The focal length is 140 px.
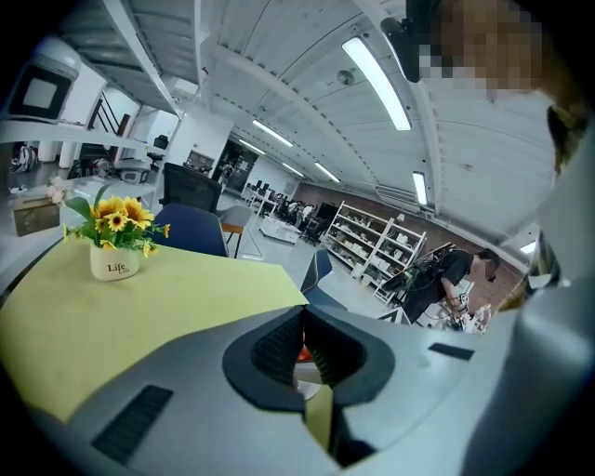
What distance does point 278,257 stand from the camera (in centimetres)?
264.1

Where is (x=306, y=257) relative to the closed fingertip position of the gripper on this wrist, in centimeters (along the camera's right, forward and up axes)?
(15.4, 322.8, -45.9)

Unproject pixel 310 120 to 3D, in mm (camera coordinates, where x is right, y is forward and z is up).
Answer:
(227, 2338, 2333)

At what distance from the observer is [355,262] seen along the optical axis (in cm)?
421.1

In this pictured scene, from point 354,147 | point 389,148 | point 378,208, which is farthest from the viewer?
point 378,208

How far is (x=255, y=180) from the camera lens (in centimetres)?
445.7

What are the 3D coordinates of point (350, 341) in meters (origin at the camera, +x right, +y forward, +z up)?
(0.027, 0.061, -0.055)

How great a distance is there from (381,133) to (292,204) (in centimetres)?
312.5

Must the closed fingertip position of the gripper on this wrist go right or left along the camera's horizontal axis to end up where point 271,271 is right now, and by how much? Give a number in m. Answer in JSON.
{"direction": "left", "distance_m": 0.126}

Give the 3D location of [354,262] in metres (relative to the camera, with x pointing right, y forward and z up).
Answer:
(1.739, 4.235, -0.822)

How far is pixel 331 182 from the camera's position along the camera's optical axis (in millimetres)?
4733

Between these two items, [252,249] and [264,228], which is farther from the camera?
[264,228]

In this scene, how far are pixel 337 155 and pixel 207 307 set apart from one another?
429.4 cm

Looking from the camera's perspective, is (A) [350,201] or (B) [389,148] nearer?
(B) [389,148]

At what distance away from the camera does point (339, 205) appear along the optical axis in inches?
181.40

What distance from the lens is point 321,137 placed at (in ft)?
9.93

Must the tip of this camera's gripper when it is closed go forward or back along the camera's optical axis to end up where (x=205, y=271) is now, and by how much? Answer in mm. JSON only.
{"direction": "forward", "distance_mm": 271}

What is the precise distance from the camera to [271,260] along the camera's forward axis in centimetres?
239.6

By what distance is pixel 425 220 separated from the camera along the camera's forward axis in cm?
321.3

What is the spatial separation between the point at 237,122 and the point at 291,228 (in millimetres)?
3899

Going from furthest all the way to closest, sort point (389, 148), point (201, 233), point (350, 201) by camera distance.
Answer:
point (350, 201), point (389, 148), point (201, 233)

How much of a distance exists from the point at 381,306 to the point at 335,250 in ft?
7.78

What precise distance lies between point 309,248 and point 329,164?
9.402 feet

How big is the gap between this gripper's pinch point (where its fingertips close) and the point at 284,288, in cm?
42.9

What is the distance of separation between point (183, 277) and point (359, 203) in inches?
194.00

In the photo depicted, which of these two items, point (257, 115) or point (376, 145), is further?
point (257, 115)

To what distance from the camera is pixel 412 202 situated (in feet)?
10.48
